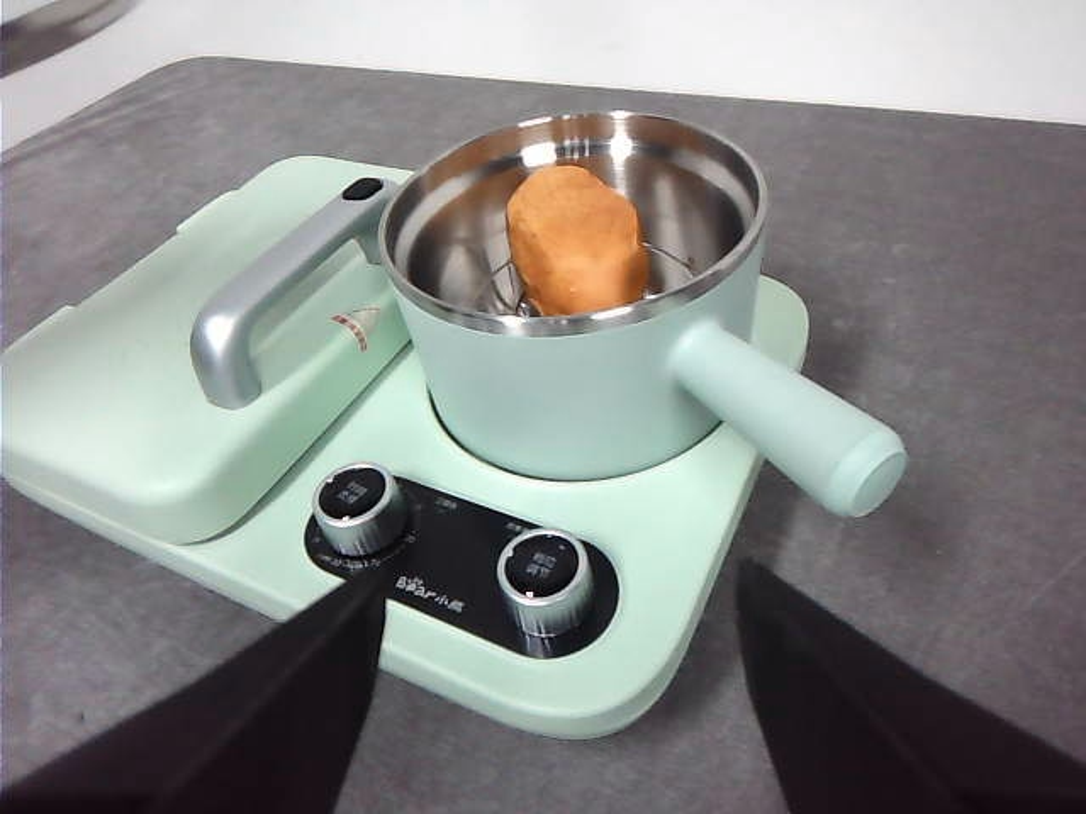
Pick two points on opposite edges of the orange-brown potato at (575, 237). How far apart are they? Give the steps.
True size ≈ 5.7 cm
Edges: (511, 254), (639, 221)
Size in the image = √((639 − 511)² + (254 − 221)²) = 132 px
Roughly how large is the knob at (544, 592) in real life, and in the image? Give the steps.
True size ≈ 3.7 cm
Edges: (544, 529), (544, 635)
Size in the image = 635 − 529 = 106 px
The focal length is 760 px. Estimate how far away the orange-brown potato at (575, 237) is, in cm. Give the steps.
Distance from the camera = focal length × true size / size in the image = 760 × 5.7 / 132 = 32.8 cm
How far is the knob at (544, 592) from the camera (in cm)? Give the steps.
Distance from the camera = focal length × true size / size in the image = 760 × 3.7 / 106 = 26.5 cm
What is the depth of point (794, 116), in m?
0.64
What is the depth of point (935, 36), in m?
0.59
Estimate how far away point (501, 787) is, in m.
0.29
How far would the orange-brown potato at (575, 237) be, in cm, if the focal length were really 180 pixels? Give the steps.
Distance from the camera = focal length × true size / size in the image = 180 × 5.7 / 132 = 7.8 cm
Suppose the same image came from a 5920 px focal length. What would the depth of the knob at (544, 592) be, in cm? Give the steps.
Distance from the camera = focal length × true size / size in the image = 5920 × 3.7 / 106 = 206.6 cm
